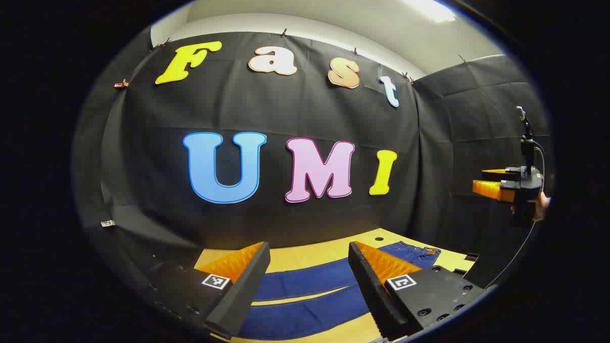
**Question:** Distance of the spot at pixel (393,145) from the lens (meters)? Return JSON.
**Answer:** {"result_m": 0.939}

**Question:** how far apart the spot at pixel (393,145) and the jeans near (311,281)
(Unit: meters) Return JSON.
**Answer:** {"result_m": 0.991}

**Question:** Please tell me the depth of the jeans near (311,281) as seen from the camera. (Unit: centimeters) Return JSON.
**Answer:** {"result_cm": 49.9}

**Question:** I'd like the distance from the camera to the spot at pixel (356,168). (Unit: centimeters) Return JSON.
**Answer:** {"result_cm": 86.0}

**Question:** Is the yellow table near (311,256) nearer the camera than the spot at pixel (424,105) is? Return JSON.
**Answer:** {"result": true}

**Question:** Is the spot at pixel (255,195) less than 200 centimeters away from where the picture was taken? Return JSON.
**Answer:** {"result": true}

